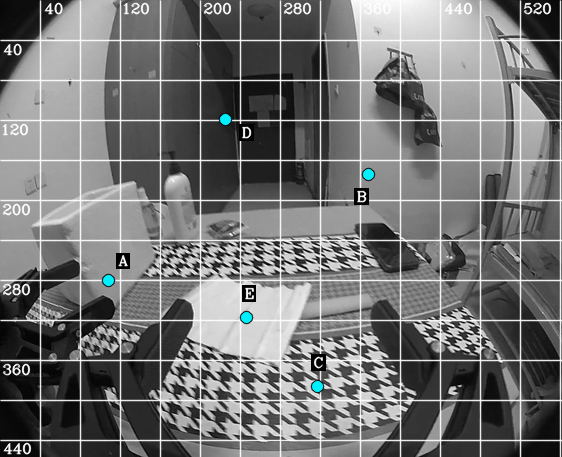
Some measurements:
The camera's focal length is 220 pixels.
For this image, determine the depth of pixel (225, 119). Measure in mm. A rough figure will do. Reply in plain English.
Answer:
Pixel (225, 119) sits about 2729 mm away.
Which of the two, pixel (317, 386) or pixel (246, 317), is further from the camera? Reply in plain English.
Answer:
Pixel (246, 317) is deeper.
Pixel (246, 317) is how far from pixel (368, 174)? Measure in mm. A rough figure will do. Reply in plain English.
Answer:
Best guess: 1273 mm.
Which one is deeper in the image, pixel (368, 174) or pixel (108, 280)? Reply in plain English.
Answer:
It's pixel (368, 174).
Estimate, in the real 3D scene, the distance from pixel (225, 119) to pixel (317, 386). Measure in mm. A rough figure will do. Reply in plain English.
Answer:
Somewhere around 3298 mm.
